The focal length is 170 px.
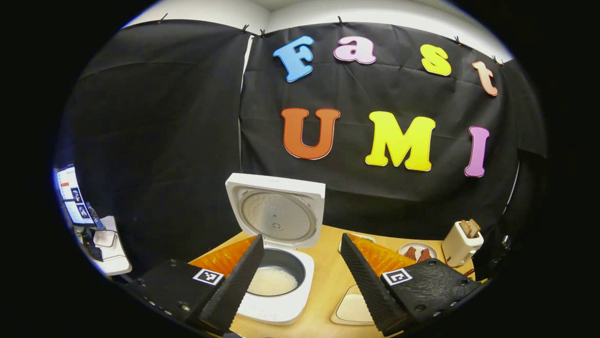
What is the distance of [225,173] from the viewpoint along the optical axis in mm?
894

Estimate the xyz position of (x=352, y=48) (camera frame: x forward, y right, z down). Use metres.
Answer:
(0.611, 0.265, -0.718)

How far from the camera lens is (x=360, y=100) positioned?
0.697 metres

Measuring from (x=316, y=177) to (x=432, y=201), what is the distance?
63.5cm

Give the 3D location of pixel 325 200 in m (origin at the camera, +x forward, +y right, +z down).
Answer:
(0.853, 0.134, 0.191)

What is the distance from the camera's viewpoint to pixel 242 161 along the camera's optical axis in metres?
0.979

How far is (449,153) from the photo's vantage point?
552mm

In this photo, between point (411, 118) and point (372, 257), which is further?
point (411, 118)

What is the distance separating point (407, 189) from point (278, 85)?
925mm

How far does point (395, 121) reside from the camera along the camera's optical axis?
65.6cm

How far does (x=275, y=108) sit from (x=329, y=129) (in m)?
0.330

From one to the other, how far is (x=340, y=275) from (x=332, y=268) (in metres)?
0.046

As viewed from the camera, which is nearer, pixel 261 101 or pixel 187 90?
pixel 187 90

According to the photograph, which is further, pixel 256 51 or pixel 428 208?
pixel 256 51

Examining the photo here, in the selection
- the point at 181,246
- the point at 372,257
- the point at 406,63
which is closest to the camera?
the point at 372,257

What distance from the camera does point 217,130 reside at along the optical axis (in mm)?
804

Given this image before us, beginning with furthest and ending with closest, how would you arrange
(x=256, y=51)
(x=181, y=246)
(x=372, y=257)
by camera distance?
(x=256, y=51) > (x=181, y=246) > (x=372, y=257)

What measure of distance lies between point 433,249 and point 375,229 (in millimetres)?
372

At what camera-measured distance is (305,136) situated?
2.742ft

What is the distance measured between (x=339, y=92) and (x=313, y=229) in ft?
2.327

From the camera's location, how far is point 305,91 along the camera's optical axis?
78.0 cm

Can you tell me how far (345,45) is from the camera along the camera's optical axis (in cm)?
62.1

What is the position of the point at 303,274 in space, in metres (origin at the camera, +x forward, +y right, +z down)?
(0.325, 0.004, 0.289)
